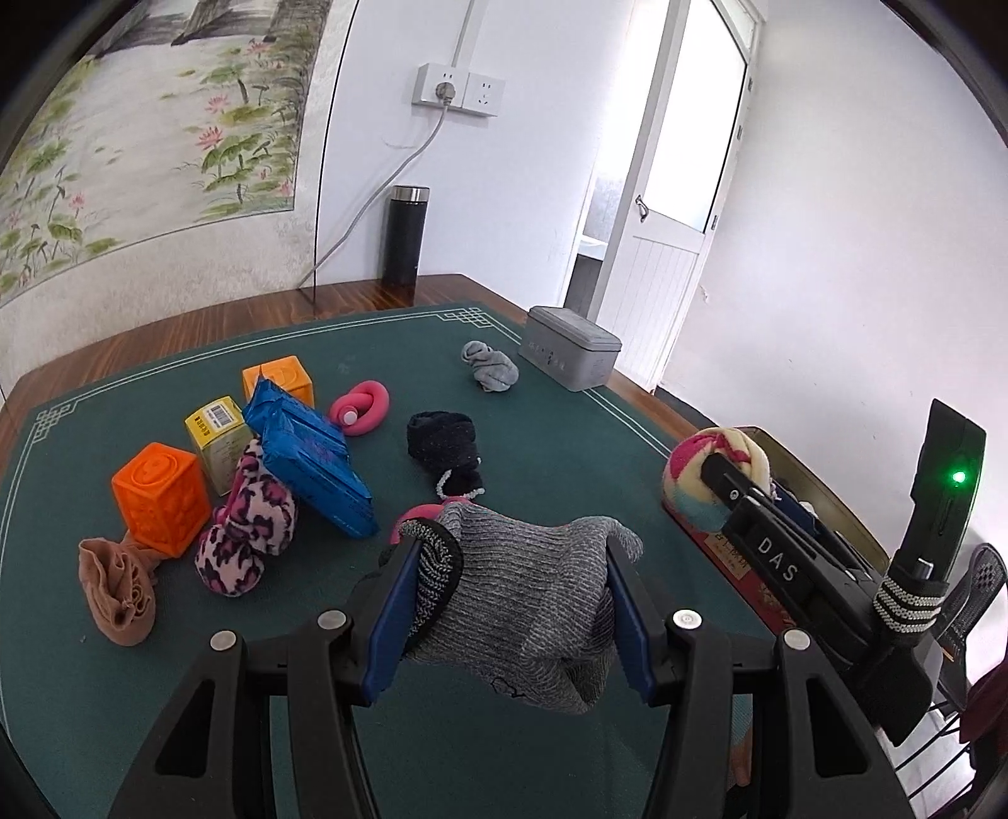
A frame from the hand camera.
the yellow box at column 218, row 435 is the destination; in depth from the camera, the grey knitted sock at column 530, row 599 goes farther
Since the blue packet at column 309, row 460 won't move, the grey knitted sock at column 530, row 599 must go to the left in the image to meet it.
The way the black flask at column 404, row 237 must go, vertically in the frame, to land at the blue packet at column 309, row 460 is down.
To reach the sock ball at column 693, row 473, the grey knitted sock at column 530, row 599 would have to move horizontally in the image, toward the right.
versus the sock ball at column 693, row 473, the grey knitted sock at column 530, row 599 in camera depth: closer
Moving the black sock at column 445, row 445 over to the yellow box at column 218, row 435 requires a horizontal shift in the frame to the left.
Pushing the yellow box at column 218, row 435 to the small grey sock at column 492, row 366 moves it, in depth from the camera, farther
